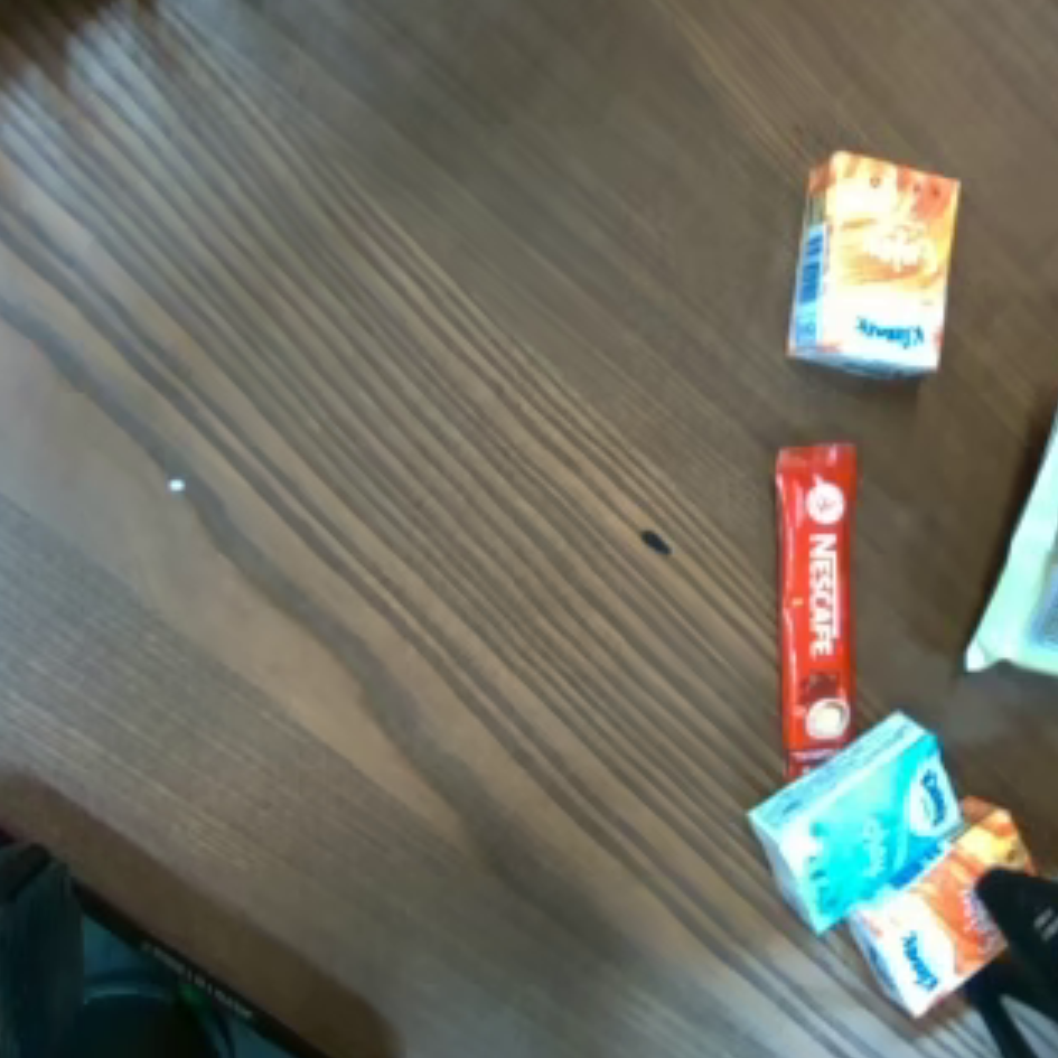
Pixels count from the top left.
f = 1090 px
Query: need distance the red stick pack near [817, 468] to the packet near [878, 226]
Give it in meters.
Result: Somewhere around 0.091 m.
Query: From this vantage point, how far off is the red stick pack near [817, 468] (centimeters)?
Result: I'd estimate 41.4 cm.
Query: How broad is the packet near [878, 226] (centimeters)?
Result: Roughly 5.4 cm.
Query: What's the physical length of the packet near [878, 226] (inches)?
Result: It measures roughly 3.0 in.
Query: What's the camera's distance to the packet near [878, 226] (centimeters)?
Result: Roughly 39.8 cm from the viewpoint.
